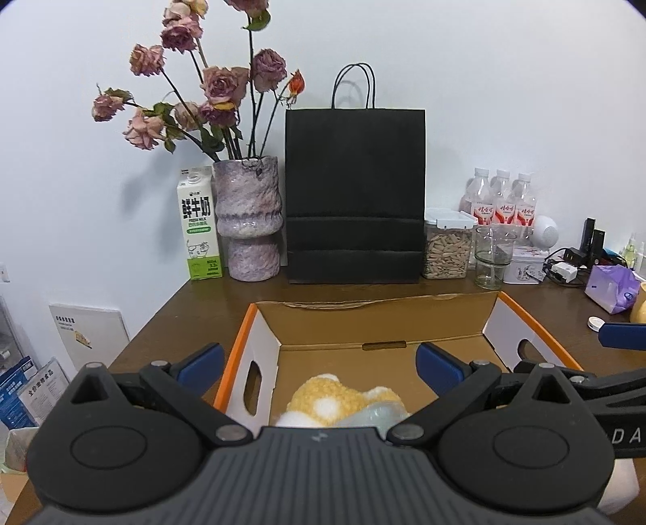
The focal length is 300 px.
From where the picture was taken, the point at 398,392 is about 30 centimetres away.
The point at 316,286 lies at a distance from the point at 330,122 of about 30 centimetres.
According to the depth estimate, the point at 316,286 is 57 centimetres from the camera.
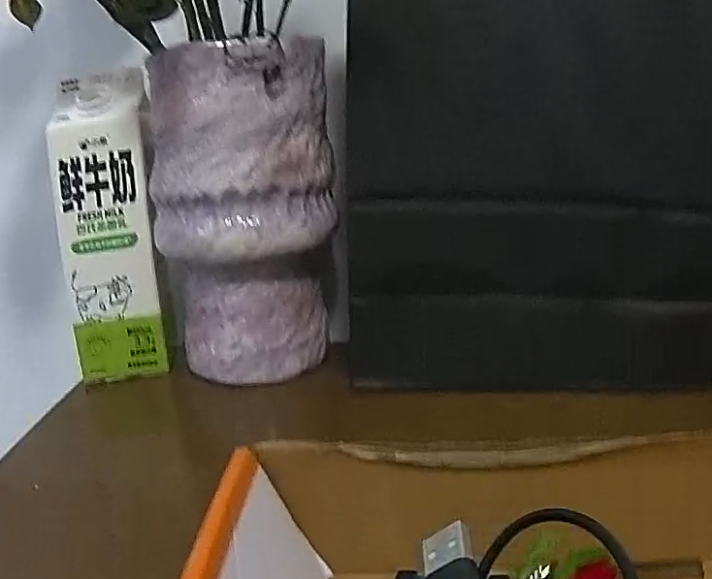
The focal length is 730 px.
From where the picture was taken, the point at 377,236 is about 47 centimetres away.
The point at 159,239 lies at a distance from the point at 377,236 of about 15 centimetres.
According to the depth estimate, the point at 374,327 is 48 centimetres from the camera.
